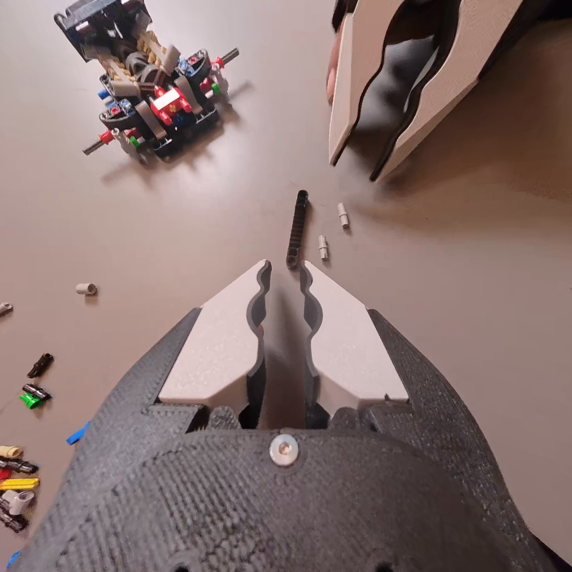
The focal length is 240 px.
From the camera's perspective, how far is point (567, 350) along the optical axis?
15.1 cm

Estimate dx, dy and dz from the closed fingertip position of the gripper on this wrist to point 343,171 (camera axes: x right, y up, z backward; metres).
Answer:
(0.043, 0.071, -0.025)

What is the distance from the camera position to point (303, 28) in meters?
0.20

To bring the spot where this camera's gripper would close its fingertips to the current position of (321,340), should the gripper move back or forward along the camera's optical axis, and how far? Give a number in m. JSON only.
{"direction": "back", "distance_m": 0.071}

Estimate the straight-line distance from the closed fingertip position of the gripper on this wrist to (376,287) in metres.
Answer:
0.06

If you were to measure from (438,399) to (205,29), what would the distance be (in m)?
0.30

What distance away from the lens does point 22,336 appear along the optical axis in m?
0.16

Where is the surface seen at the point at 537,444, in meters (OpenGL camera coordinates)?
(0.150, -0.094, -0.142)

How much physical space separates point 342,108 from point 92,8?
0.548ft

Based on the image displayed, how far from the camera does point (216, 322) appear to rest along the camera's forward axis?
0.09 m

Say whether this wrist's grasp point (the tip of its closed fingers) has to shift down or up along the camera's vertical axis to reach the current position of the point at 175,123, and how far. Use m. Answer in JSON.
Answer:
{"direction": "up", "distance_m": 0.105}

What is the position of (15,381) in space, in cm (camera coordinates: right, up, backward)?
(-17.8, -6.2, -15.7)

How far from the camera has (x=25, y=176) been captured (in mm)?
184

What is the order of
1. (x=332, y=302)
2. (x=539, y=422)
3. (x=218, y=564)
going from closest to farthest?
(x=218, y=564) → (x=332, y=302) → (x=539, y=422)

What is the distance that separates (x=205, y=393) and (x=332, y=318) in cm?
5.0

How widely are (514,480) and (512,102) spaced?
0.26 meters

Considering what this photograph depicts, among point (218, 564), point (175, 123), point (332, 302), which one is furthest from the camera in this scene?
point (175, 123)

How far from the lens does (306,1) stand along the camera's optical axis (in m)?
0.21

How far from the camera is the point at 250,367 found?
72mm

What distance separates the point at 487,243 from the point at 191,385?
0.20 metres

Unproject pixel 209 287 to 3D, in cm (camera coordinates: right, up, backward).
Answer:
(-5.3, -0.1, -16.6)

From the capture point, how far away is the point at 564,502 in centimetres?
13.7

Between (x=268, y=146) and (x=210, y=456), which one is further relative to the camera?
(x=268, y=146)

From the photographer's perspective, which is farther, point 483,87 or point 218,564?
point 483,87

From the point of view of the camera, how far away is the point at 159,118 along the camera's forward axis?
16.3cm

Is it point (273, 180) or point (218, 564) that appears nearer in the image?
point (218, 564)

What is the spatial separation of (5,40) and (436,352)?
426 mm
